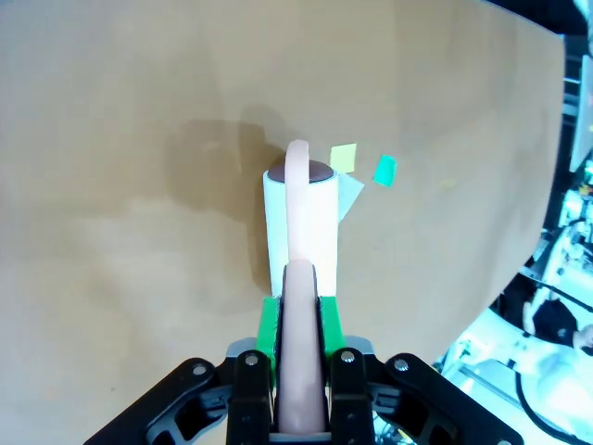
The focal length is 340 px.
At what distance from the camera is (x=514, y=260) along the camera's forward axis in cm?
67.8

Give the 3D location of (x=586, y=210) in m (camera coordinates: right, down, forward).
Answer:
(1.699, -0.099, 1.435)

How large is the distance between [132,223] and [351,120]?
0.553 feet

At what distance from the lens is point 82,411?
18.6cm

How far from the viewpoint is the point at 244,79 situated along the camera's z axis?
0.182m

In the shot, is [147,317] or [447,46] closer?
[147,317]

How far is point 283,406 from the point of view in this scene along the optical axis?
0.098 metres

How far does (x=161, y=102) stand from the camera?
0.524 feet

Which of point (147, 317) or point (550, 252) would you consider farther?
point (550, 252)

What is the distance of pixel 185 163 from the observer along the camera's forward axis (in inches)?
7.10

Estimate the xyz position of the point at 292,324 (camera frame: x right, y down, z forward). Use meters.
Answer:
(-0.001, 0.037, 0.126)

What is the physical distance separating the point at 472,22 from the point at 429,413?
0.378 meters

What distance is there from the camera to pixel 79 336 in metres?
0.172

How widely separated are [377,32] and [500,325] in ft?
2.901

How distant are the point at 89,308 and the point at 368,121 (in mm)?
236

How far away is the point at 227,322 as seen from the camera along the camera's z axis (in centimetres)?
23.8

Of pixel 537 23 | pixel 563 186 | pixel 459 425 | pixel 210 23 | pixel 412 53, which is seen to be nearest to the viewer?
pixel 459 425
